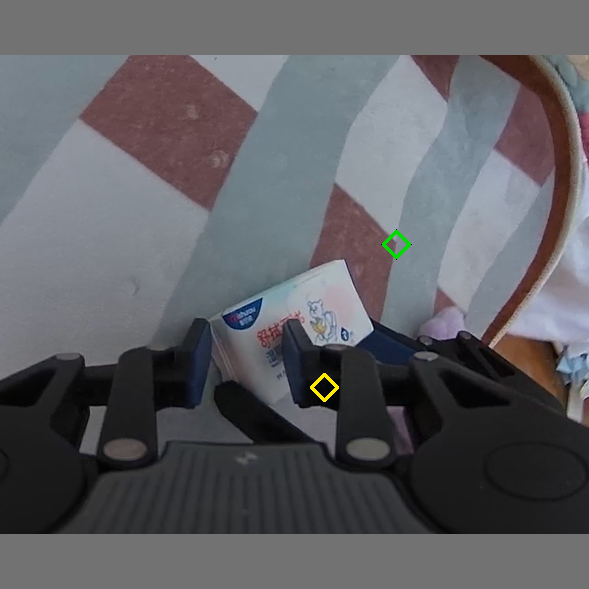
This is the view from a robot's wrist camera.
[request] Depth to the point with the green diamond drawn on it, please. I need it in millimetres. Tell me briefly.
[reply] Approximately 280 mm.
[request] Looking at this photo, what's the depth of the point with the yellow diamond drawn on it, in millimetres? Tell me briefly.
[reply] 110 mm or so.
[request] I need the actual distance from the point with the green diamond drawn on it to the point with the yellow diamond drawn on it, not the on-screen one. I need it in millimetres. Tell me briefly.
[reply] Roughly 190 mm.
